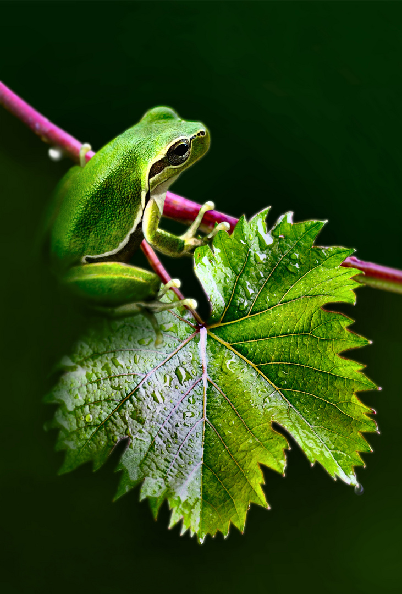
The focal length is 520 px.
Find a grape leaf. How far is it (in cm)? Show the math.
Pixel: (225, 380)
Edges: (61, 470), (356, 282)
Span in the image = √((356 - 61)² + (470 - 282)²) = 350 px
Physical span ≈ 5.7 cm
Distance from the camera = focal length × physical span / span in the image = 520 × 5.7 / 350 = 8.5 cm
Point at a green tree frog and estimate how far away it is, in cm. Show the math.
Pixel: (125, 215)
Edges: (91, 304), (165, 106)
Span in the image = √((165 - 91)² + (304 - 106)²) = 211 px
Physical span ≈ 3.7 cm
Distance from the camera = focal length × physical span / span in the image = 520 × 3.7 / 211 = 9.1 cm
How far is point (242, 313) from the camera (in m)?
0.088
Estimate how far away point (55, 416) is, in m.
0.085
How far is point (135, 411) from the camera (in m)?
0.085
